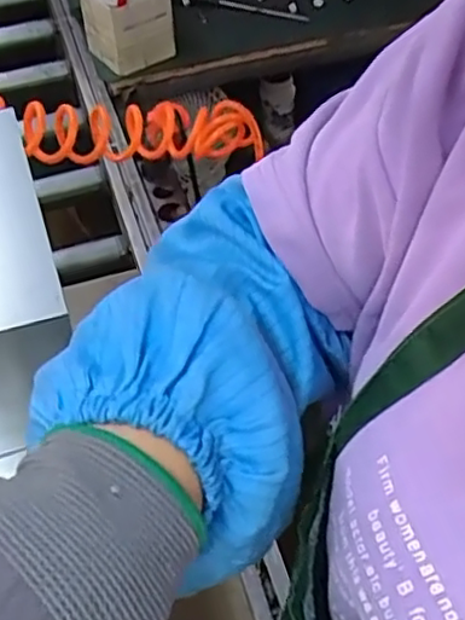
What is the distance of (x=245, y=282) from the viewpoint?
12.13 inches

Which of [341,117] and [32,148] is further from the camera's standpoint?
[32,148]

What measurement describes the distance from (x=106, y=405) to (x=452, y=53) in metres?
0.16

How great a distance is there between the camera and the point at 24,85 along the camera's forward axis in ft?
3.69

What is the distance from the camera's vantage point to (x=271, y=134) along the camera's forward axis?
1.42 metres

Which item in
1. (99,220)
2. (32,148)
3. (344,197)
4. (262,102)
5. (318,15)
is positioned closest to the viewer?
(344,197)

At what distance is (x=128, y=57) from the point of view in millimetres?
1027

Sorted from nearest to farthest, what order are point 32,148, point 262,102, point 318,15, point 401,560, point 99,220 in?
1. point 401,560
2. point 32,148
3. point 99,220
4. point 318,15
5. point 262,102

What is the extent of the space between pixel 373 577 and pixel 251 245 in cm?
13.5

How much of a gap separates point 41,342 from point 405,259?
7.37 inches

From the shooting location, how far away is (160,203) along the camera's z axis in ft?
3.27

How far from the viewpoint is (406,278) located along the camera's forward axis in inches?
10.78

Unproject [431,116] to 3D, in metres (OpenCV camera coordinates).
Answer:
(0.068, -0.066, 0.251)

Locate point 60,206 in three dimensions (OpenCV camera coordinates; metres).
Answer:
(-0.237, -0.143, 0.998)

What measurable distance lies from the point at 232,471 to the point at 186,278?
0.07m

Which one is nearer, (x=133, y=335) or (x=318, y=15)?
(x=133, y=335)

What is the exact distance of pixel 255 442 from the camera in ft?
0.82

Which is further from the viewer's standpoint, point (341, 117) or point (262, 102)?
point (262, 102)

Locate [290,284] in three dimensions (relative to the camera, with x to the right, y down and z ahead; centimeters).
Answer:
(2.4, -1.1, 30.2)

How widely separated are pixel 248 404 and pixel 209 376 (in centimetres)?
1.6

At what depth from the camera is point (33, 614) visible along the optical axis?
175 millimetres

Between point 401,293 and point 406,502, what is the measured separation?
0.253 feet

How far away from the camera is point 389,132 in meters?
0.27
